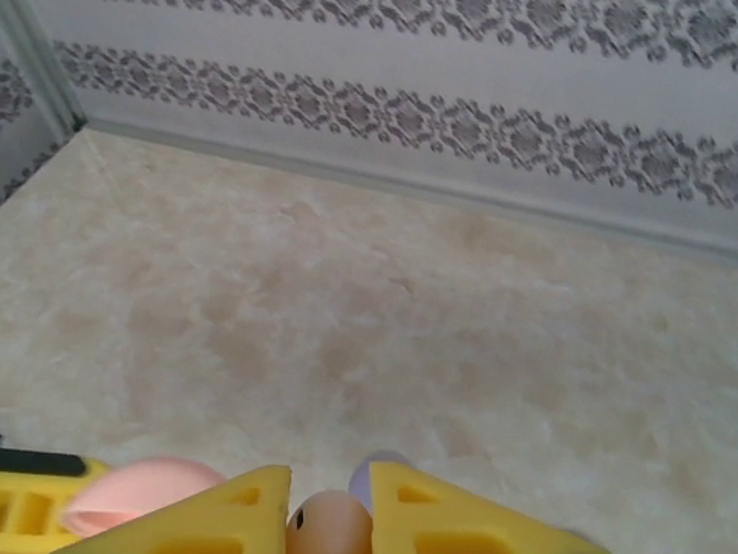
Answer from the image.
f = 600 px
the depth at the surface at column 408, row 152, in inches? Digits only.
26.1
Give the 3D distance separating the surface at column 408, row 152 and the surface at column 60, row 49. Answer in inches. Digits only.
19.2
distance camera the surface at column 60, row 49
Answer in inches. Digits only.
29.8
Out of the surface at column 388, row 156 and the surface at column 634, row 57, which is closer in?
surface at column 634, row 57
